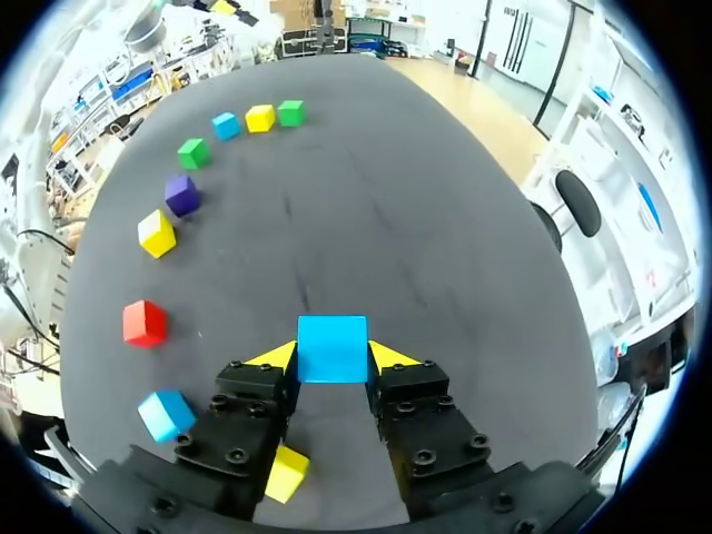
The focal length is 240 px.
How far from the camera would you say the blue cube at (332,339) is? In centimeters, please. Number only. 10.0
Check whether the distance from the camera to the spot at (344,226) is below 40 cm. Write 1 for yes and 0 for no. 1
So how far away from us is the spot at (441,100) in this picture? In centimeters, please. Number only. 186.1
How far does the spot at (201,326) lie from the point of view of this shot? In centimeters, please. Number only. 16.1
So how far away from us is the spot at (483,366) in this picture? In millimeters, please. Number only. 148
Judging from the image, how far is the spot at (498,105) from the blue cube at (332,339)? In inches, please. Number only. 138.5
